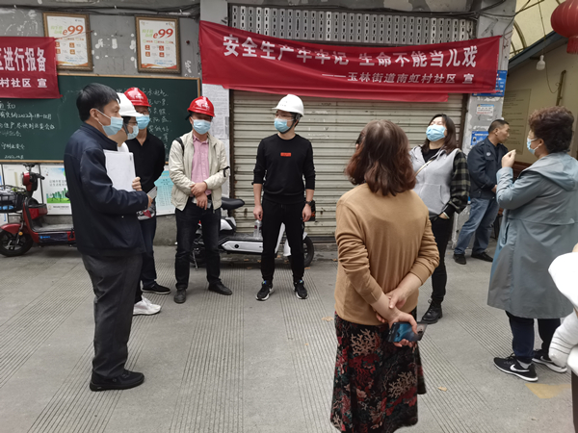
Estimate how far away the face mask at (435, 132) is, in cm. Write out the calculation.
Endpoints: (425, 132), (444, 132)
Real span ≈ 14.3 cm
Span in the image = 444 - 425 = 19 px
Focal length ≈ 450 px
Distance from the camera = focal length × real span / span in the image = 450 × 14.3 / 19 = 338.7 cm
